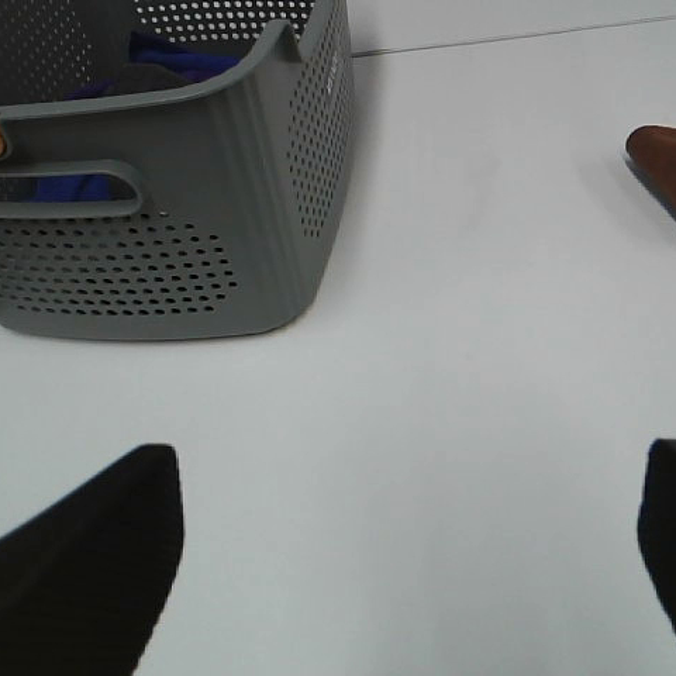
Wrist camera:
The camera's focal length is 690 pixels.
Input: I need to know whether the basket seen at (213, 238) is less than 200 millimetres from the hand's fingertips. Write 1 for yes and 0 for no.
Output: 0
